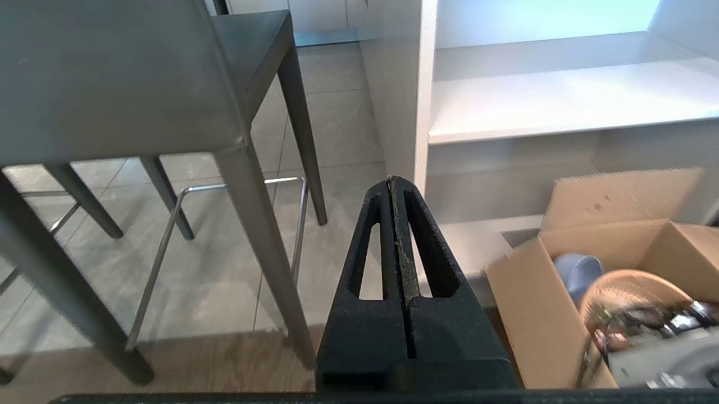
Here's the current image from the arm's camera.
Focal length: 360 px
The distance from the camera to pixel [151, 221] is 107.1 cm.
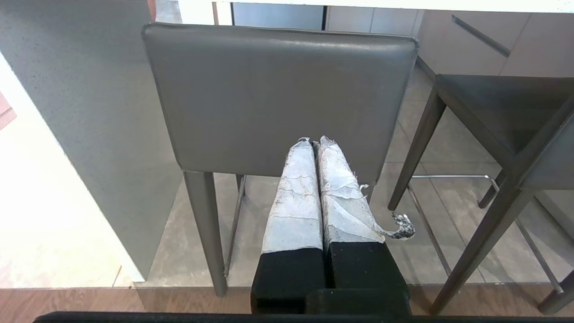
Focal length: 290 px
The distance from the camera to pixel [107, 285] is 89.2 cm.
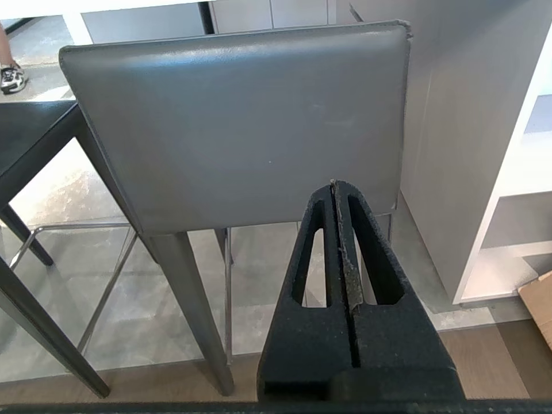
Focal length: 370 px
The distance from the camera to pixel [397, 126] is 42.4 cm.
